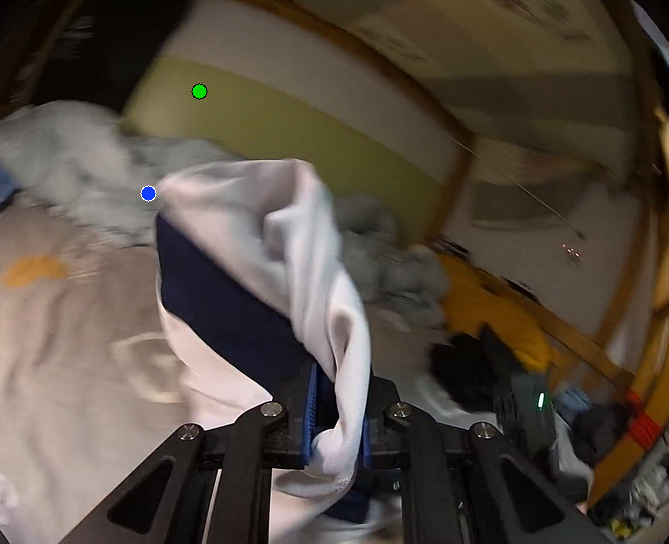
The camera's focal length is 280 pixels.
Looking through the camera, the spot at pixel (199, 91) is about 0.727 meters away.
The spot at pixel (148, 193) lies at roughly 0.479 meters from the camera.
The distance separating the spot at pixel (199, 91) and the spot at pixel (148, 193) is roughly 0.534 meters.
